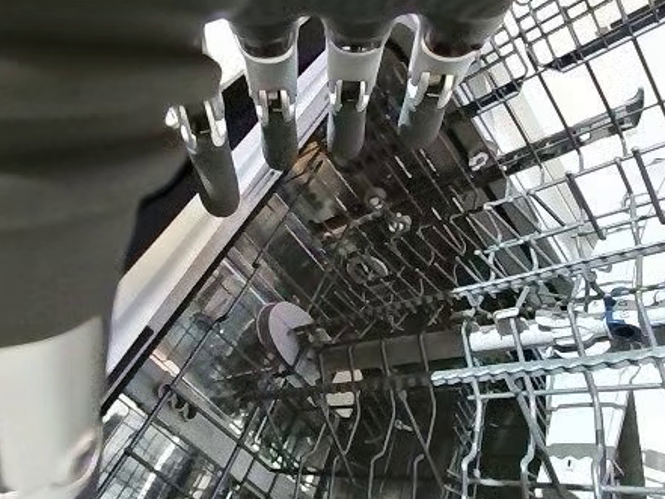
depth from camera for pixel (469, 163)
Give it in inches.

22.2 in

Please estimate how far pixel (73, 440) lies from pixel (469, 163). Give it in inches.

21.5 in

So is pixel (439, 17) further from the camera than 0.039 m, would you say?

Yes

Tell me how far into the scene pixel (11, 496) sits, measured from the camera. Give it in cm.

6.5 cm

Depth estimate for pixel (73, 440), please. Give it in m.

0.068 m

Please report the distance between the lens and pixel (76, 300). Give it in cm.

5.8 cm

